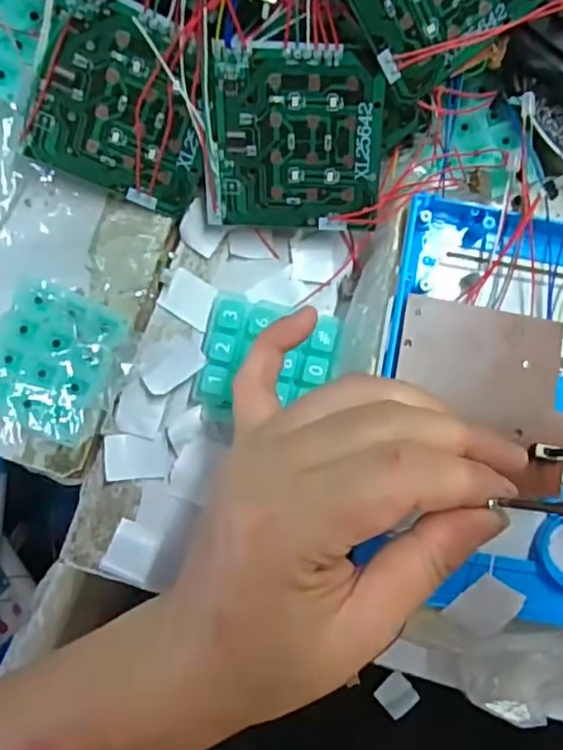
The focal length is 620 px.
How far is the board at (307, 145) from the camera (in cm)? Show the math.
Edge pixels: (296, 42), (296, 227)
Physical size ≈ 7.6 cm
Size in pixels = 227 − 42 = 185 px
Distance from the camera = focal length × physical size ÷ size in pixels = 620 × 7.6 ÷ 185 = 25.5 cm
